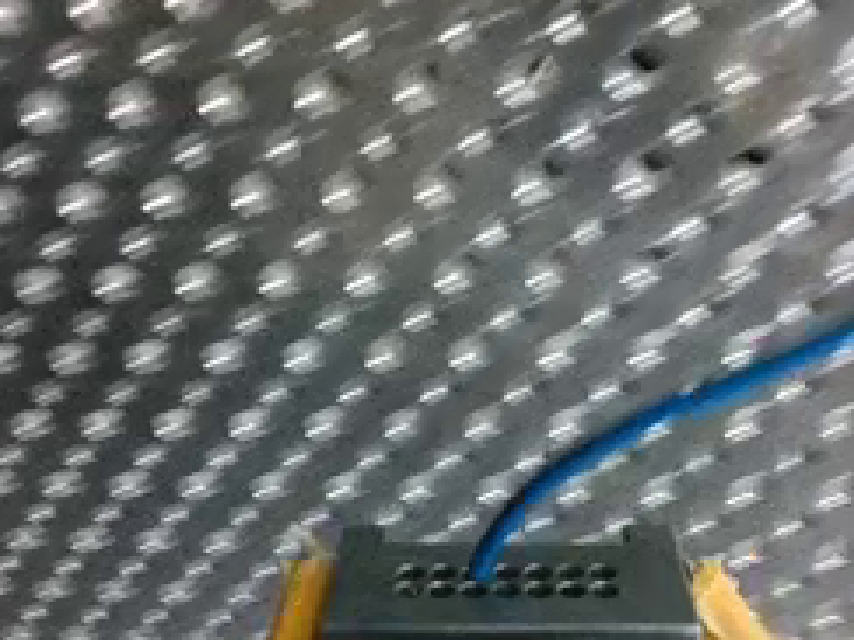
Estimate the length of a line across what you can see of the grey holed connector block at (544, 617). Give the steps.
Physical size ≈ 4.1 cm
Opposite edges: (320, 617), (698, 617)
Apparent size = 698 - 320 = 378 px
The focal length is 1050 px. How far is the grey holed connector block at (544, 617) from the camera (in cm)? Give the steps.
Distance = focal length * physical size / apparent size = 1050 * 4.1 / 378 = 11.4 cm
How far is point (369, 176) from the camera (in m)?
0.21
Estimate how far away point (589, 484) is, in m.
0.26
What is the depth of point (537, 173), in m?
0.21
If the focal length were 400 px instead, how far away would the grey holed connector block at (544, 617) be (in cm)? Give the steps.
Distance = focal length * physical size / apparent size = 400 * 4.1 / 378 = 4.3 cm
